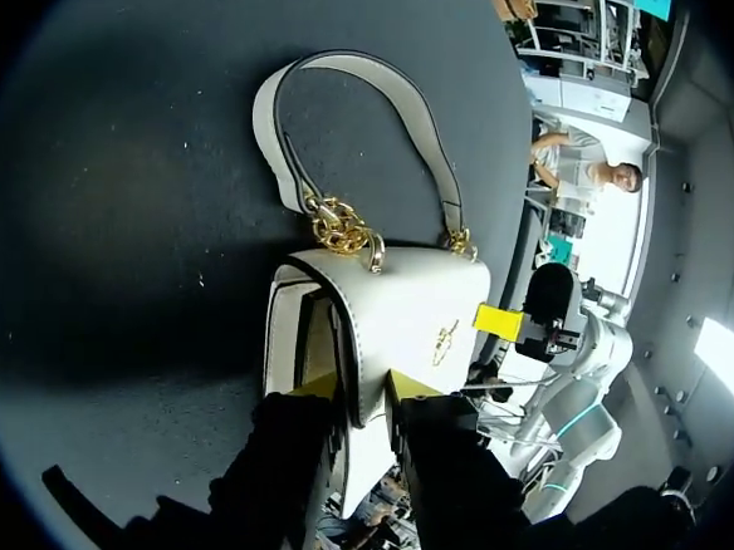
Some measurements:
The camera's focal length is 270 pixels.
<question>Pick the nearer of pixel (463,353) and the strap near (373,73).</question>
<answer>the strap near (373,73)</answer>
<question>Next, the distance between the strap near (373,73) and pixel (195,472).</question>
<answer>roughly 22.9 centimetres</answer>
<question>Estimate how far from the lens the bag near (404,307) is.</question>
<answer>roughly 11.1 centimetres</answer>
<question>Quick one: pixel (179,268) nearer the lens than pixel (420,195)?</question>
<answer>yes</answer>
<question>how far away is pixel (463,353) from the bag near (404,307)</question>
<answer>roughly 13.8 centimetres</answer>
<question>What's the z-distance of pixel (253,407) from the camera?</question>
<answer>roughly 11.8 centimetres</answer>
